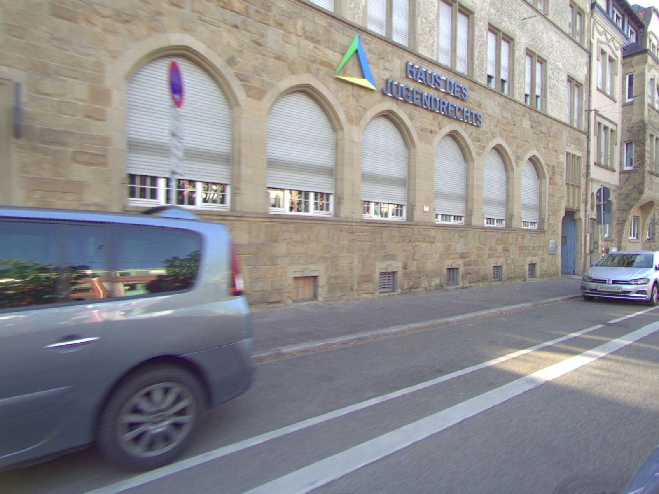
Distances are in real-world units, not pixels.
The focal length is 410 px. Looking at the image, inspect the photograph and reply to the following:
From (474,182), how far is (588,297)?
471 centimetres

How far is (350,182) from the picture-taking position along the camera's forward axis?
9.83m

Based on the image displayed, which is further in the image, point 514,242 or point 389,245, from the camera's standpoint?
point 514,242

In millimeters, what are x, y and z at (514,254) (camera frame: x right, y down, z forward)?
(6791, 252, 14761)

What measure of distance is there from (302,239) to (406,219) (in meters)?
3.79

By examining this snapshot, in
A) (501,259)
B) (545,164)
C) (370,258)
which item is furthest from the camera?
(545,164)

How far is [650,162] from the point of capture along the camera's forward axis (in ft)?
69.1

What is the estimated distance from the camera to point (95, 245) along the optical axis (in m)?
2.68

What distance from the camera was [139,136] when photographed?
23.7 feet

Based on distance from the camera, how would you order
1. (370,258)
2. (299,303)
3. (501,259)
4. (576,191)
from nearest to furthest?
(299,303), (370,258), (501,259), (576,191)

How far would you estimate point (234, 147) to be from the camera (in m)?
8.16

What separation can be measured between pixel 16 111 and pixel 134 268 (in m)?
3.80

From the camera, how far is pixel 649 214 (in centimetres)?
2374

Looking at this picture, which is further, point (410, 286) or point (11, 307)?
point (410, 286)

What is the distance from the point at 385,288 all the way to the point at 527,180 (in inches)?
348

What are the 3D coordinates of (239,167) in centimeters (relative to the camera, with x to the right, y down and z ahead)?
(-177, -151, 816)

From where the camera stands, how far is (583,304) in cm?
1032

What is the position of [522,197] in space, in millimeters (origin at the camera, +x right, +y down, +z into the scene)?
(7279, -1779, 15101)

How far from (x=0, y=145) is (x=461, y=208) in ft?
37.8

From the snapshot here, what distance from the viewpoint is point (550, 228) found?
54.6ft

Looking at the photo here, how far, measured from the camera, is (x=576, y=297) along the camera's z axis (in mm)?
11790

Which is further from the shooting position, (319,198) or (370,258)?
(370,258)

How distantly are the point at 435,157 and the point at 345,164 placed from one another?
11.3 ft
